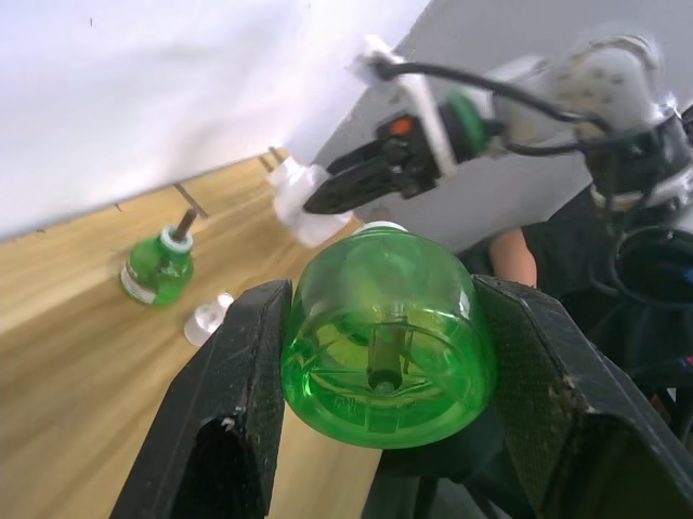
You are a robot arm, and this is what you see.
Depth estimate for the white cap located at (x=208, y=316), please.
a: 7 inches
b: 20 inches
c: 4 inches
d: 12 inches
d: 12 inches
Is the green bottle located at (x=388, y=356) more than 0.78 inches wide, edge to edge?
a: No
b: Yes
b: Yes
